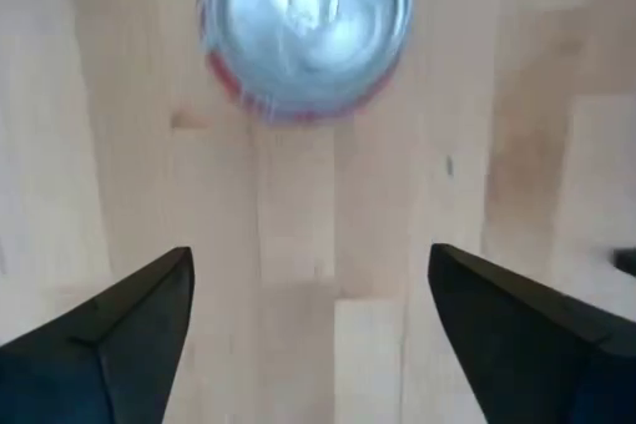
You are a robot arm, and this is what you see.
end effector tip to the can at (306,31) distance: 15.2 cm
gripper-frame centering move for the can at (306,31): right by 0.5 cm; up by 6.4 cm
